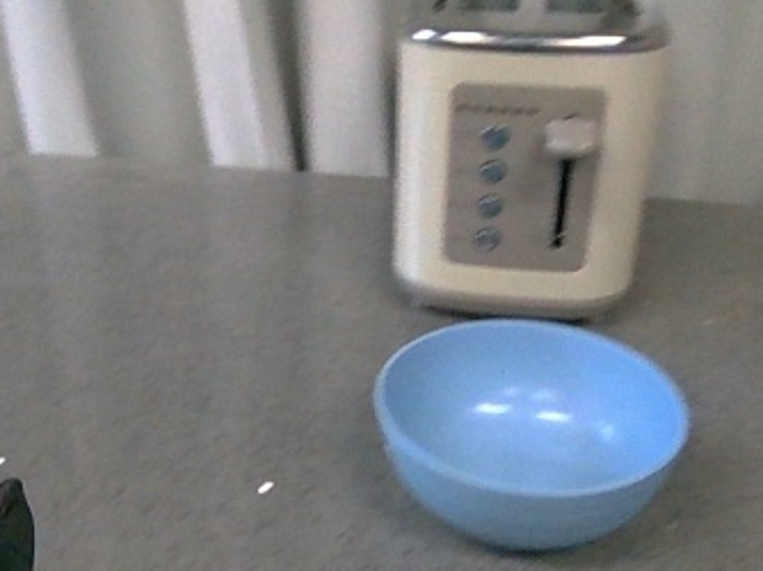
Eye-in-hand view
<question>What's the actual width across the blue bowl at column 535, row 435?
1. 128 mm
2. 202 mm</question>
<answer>1. 128 mm</answer>
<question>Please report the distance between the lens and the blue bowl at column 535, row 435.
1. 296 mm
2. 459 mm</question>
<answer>2. 459 mm</answer>
